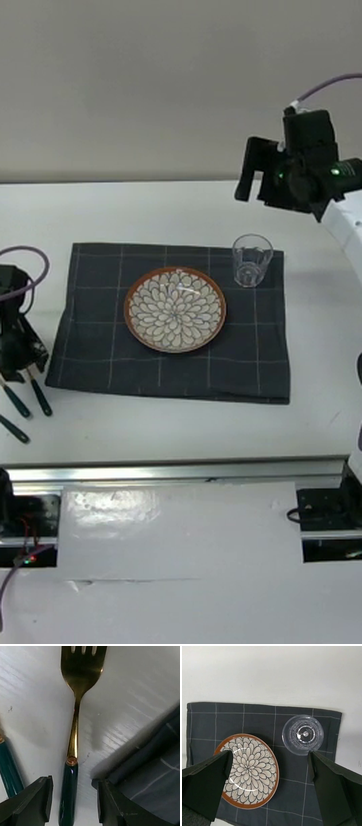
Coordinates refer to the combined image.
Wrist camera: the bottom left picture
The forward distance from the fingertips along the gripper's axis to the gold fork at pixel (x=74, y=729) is 0.026 m.
